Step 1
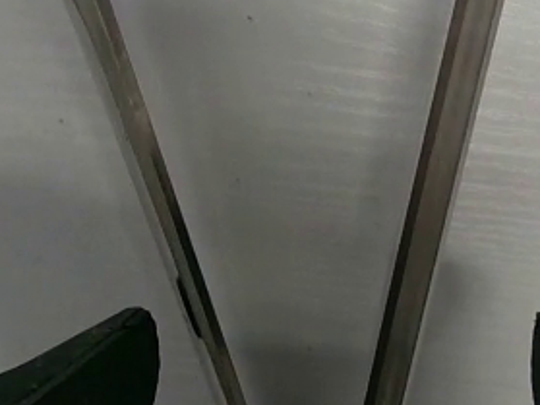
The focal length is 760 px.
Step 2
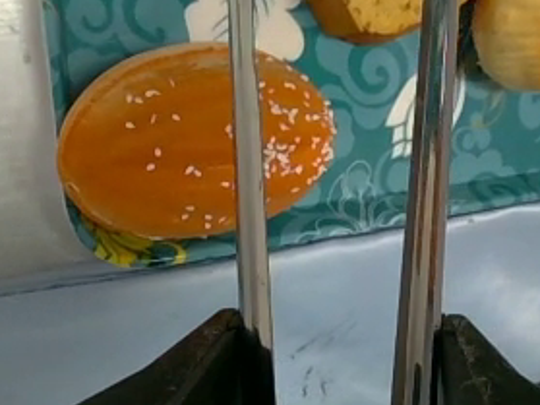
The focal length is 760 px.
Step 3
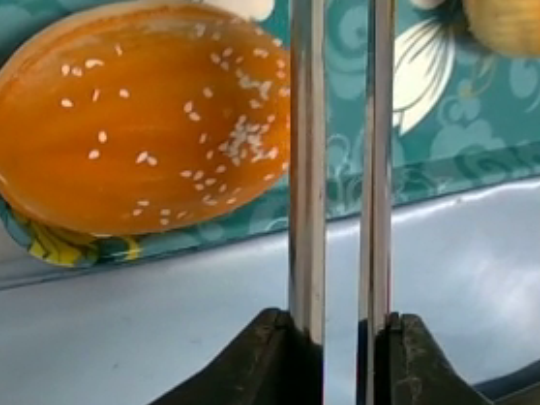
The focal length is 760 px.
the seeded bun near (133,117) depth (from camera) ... 17 cm
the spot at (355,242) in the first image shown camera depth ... 16 cm
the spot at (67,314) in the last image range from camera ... 21 cm
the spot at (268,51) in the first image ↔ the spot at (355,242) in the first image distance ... 4 cm
